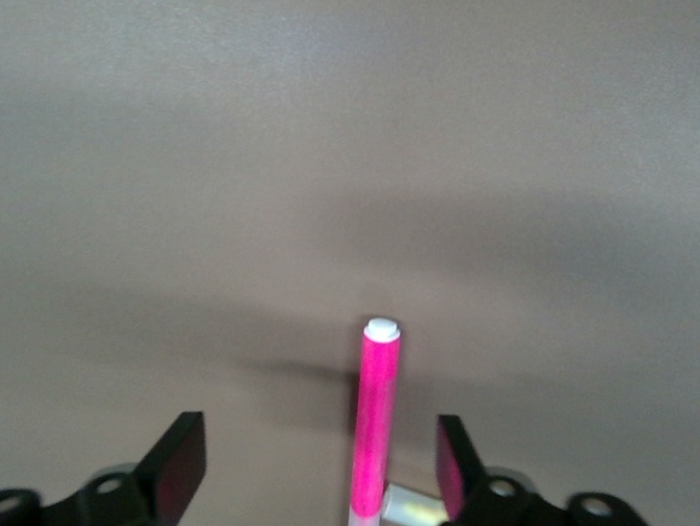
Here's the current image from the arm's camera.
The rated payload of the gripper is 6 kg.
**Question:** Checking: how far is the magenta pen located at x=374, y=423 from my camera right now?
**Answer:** 0.206 m

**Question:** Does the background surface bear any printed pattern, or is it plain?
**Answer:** It is plain, without a printed pattern.

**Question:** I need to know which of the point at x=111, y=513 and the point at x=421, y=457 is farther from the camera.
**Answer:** The point at x=421, y=457

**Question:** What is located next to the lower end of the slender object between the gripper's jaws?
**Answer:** A whitish cylindrical object is next to its lower end.

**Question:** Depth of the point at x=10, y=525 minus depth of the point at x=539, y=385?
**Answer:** -0.109 m

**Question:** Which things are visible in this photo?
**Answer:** A bright pink cylinder with a white end, a whitish cylindrical object, two black gripper jaws and a greyish surface are visible.

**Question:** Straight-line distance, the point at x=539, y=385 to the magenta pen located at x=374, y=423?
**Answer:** 0.075 m

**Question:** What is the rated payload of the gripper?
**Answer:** The rated payload of the gripper is 6 kg.

